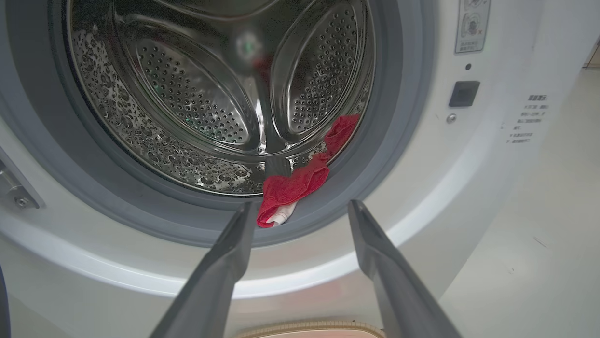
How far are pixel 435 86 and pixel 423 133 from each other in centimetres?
4.2

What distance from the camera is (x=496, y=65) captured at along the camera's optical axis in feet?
0.61

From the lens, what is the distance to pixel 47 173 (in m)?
0.20

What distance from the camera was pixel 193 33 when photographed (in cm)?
45.8

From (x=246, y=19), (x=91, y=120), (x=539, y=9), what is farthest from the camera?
(x=246, y=19)

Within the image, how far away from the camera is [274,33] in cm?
46.7

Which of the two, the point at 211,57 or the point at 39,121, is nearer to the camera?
the point at 39,121

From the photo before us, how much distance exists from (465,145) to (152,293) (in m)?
0.39

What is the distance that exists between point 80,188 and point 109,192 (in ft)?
0.08

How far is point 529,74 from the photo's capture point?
190 millimetres

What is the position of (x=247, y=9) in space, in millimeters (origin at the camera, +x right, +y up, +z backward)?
(-98, 294, -441)

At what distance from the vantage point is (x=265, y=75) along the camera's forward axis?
0.51 metres

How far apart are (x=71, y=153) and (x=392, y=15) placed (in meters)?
0.29

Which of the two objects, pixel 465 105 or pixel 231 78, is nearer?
pixel 465 105

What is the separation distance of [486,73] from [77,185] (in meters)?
0.38

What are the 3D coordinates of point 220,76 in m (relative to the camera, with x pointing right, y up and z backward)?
(-0.166, 0.192, -0.495)

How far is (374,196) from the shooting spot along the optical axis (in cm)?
25.4

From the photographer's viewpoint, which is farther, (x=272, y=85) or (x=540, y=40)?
(x=272, y=85)

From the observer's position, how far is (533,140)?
0.732 ft

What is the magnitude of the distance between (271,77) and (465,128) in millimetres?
400

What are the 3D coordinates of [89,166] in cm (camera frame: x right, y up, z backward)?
(-19.4, 0.3, -20.8)

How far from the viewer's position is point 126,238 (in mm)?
253

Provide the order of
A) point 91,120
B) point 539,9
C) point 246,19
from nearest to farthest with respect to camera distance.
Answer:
point 539,9 → point 91,120 → point 246,19
